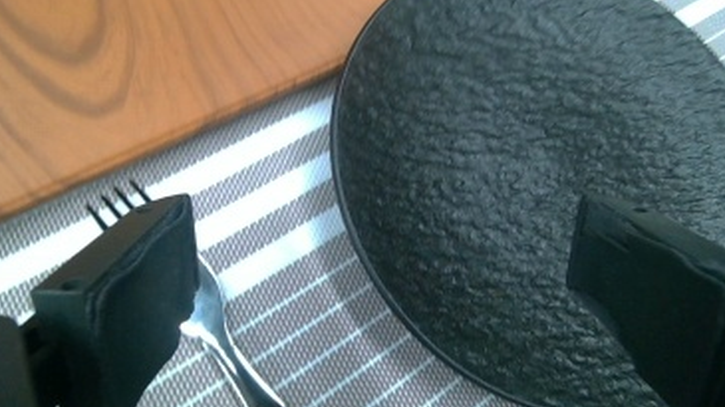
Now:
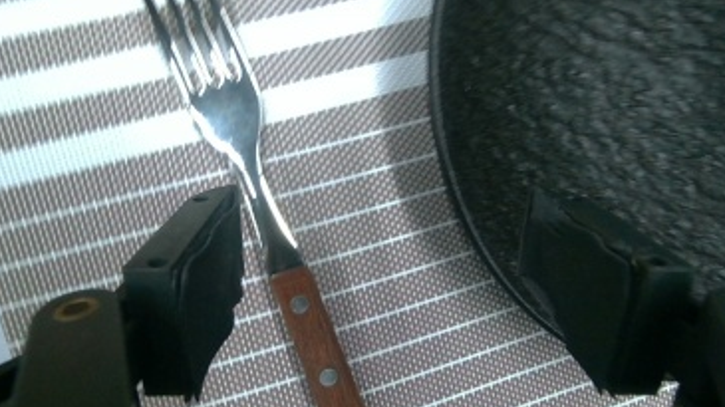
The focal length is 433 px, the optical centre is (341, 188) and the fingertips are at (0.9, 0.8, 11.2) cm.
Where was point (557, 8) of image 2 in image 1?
[428, 143]
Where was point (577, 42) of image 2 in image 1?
[452, 162]
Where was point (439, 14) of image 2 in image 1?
[339, 177]
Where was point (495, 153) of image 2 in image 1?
[421, 266]
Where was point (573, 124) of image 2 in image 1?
[474, 222]
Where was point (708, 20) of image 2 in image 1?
[539, 118]
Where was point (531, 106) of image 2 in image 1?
[436, 219]
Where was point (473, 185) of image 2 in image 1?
[411, 299]
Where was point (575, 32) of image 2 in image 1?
[448, 155]
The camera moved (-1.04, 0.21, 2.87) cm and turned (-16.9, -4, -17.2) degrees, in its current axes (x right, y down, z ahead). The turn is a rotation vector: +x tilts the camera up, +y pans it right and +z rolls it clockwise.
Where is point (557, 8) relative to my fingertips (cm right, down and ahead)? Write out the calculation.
Match in image 1: (428, 143)
Lens distortion: small
With the camera's turn undone = (428, 143) rotated by (16.9, 4, 17.2) degrees = (497, 42)
Shift in x = 497 - 557 = -60 px
Pixels from centre = 497 - 341 = 156 px
Depth = (focal length * move right - pixels from centre * move ahead) / shift = (433 * (-1.04) - 156 * 2.87) / (-60) = (-450.32 - 447.72) / (-60) = -898.04 / (-60) = 15.0 cm
Right of the camera = (x - centre x) * depth / focal length = (557 - 341) * 15.0 / 433 = 7.5 cm
Down from the camera = (y - centre y) * depth / focal length = (8 - 188) * 15.0 / 433 = -6.2 cm
Offset = (right, down, depth) - fingertips = (7.5, -6.2, 15.0) - (0.9, 0.8, 11.2) = (6.6, -7.0, 3.8) cm
Is that point where the fingertips would close? no
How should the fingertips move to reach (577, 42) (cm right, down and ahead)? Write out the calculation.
Match in image 1: (452, 162)
Lens distortion: small
With the camera's turn undone = (452, 162) rotated by (16.9, 4, 17.2) degrees = (514, 70)
Shift in x = 514 - 577 = -63 px
Pixels from centre = 514 - 341 = 173 px
Depth = (focal length * move right - pixels from centre * move ahead) / shift = (433 * (-1.04) - 173 * 2.87) / (-63) = (-450.32 - 496.51) / (-63) = -946.83 / (-63) = 15.0 cm
Right of the camera = (x - centre x) * depth / focal length = (577 - 341) * 15.0 / 433 = 8.2 cm
Down from the camera = (y - centre y) * depth / focal length = (42 - 188) * 15.0 / 433 = -5.1 cm
Offset = (right, down, depth) - fingertips = (8.2, -5.1, 15.0) - (0.9, 0.8, 11.2) = (7.3, -5.9, 3.8) cm
Is that point where the fingertips would close? no
